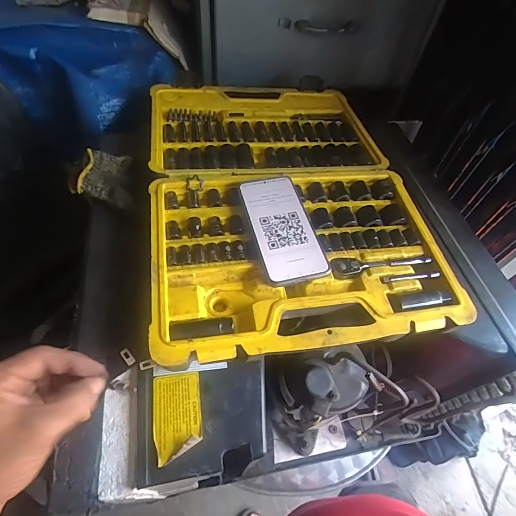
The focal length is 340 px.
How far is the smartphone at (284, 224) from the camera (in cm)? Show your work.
Edge pixels: (267, 178), (301, 281)
Actual size across the view ≈ 13.3 cm
Size in pixels = √((301 - 267)² + (281 - 178)²) = 108 px
Distance from the camera = focal length · actual size / size in pixels = 340 · 13.3 / 108 = 41.9 cm
